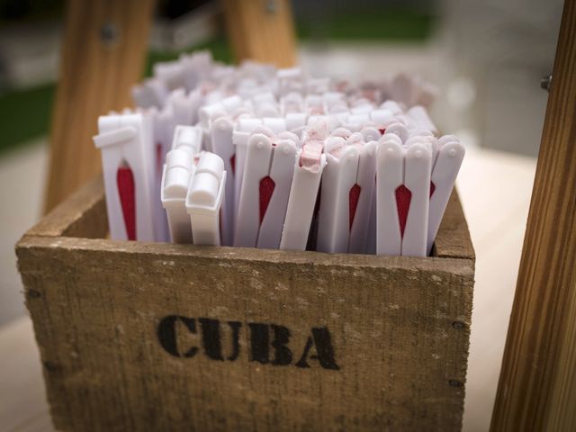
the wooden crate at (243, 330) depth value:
51 cm.
